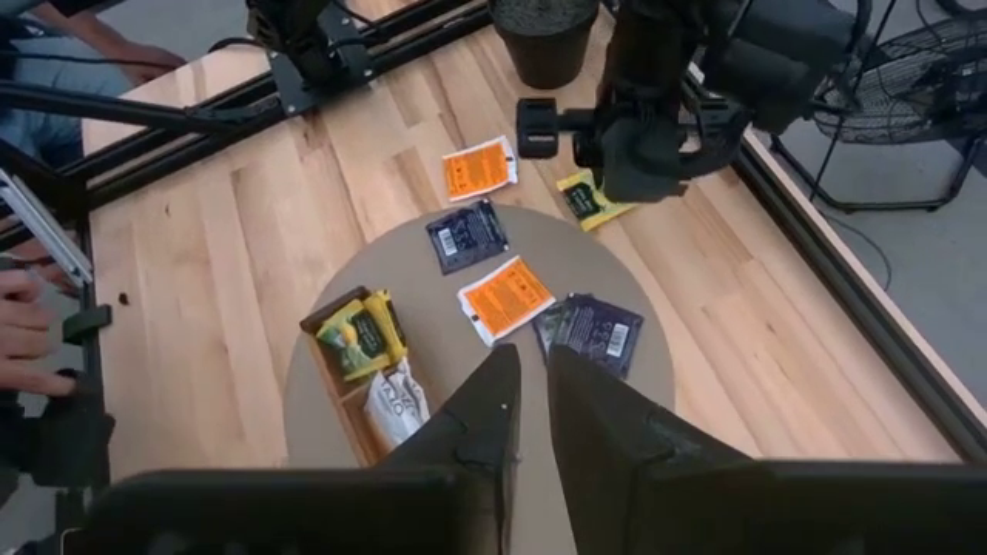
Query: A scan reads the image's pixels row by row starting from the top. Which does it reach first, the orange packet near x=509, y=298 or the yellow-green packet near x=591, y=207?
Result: the yellow-green packet
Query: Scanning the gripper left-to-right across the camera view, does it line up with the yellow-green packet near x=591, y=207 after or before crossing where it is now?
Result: after
